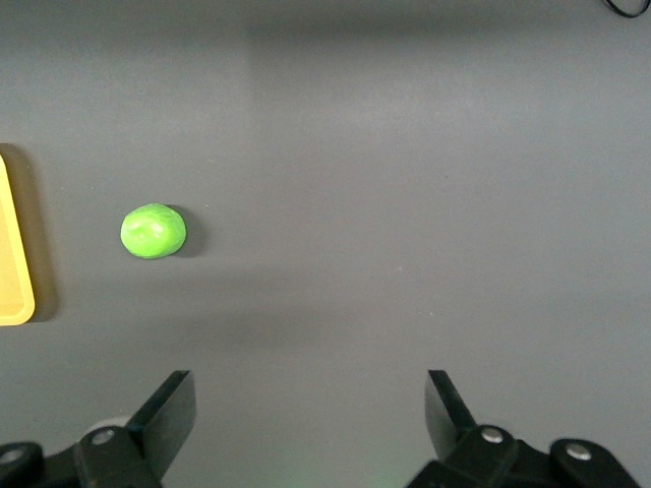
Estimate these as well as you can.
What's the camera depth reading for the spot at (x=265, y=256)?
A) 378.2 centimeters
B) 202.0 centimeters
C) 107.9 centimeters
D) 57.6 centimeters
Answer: D
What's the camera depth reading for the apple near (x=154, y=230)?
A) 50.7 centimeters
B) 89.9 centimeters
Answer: A
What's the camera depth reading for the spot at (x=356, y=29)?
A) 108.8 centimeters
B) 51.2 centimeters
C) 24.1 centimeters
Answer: B
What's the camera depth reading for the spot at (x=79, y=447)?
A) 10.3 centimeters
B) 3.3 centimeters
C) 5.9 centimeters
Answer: A
